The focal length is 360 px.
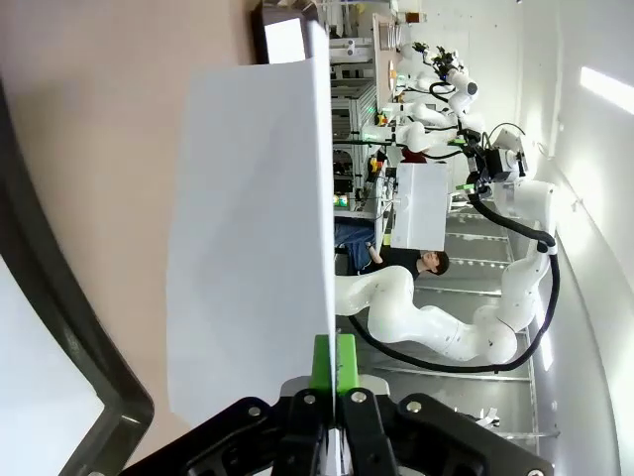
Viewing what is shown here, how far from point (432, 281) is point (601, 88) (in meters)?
3.05

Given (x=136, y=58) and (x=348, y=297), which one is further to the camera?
(x=348, y=297)

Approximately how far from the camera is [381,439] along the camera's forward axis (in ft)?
0.26

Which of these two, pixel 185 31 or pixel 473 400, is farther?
pixel 473 400

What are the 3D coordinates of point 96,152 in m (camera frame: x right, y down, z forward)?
(-0.191, -0.078, 0.266)

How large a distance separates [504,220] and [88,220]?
0.76 m

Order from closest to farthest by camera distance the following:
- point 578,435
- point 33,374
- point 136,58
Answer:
1. point 33,374
2. point 136,58
3. point 578,435

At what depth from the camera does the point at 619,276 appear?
201.4cm

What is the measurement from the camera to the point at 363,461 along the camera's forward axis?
2.82 inches

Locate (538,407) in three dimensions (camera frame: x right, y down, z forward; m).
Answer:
(2.272, 1.686, 2.868)

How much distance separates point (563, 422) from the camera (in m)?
2.35

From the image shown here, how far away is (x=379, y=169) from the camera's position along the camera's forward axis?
2537 millimetres

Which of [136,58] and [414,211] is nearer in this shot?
[136,58]

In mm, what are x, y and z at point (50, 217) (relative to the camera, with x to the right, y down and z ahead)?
(-208, -18, 226)

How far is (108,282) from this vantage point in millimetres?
293

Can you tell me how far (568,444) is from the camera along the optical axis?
214.3 centimetres

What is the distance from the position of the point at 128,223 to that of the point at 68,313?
0.11 metres

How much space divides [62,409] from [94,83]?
0.28 m

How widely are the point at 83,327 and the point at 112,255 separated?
0.07m

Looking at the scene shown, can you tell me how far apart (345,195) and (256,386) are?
8.227ft

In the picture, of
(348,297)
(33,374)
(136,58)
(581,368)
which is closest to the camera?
(33,374)

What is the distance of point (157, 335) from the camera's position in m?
0.36

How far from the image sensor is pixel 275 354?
0.19 metres
